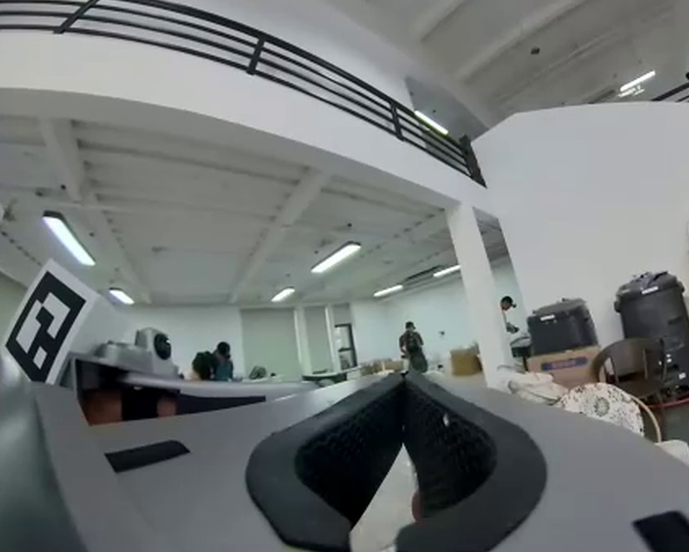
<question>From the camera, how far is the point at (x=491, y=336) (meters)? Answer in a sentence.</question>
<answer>The range from the camera to the point at (x=491, y=336) is 1.95 m.</answer>
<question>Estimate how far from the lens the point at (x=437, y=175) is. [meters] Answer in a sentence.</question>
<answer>Seen from the camera, the point at (x=437, y=175) lies at a depth of 2.08 m.</answer>
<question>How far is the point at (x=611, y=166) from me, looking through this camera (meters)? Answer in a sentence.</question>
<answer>The point at (x=611, y=166) sits 1.46 m from the camera.</answer>
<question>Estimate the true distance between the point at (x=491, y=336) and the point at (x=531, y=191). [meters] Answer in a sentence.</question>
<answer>The point at (x=491, y=336) and the point at (x=531, y=191) sit about 1.84 m from each other.</answer>
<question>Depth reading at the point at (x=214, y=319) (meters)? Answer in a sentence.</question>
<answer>As far as I can tell, the point at (x=214, y=319) is 5.52 m from the camera.</answer>
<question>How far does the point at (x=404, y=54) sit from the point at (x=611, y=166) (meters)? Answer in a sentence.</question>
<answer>The point at (x=404, y=54) lies at a distance from the point at (x=611, y=166) of about 3.25 m.</answer>
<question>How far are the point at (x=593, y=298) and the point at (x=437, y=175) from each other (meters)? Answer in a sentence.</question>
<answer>The 3D distance between the point at (x=593, y=298) and the point at (x=437, y=175) comes to 2.10 m.</answer>
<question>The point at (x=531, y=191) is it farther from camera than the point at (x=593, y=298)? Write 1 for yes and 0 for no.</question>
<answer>1</answer>
